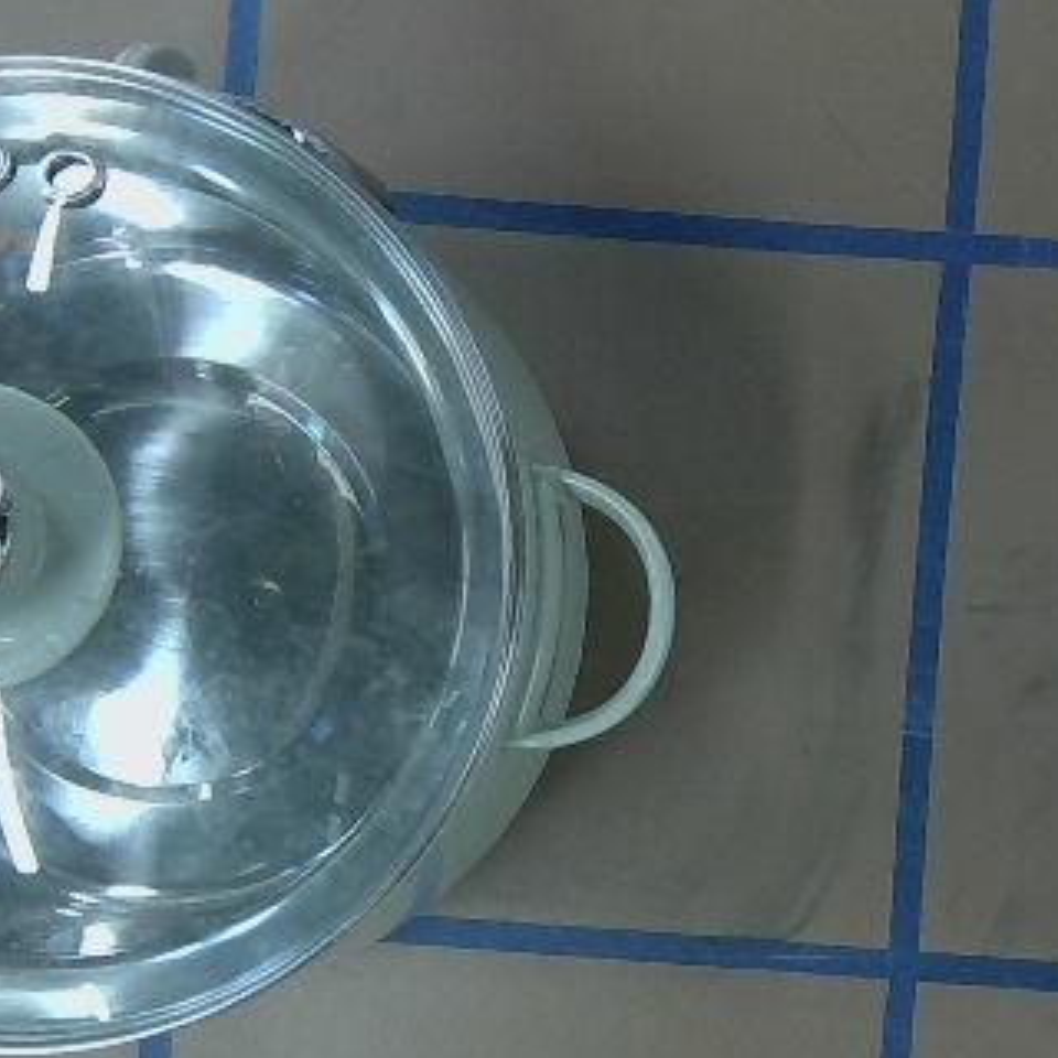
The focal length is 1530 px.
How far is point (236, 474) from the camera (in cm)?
42.3
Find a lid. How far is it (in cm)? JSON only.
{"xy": [97, 527], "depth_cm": 33.7}
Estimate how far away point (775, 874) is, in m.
0.50
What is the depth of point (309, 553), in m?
0.42
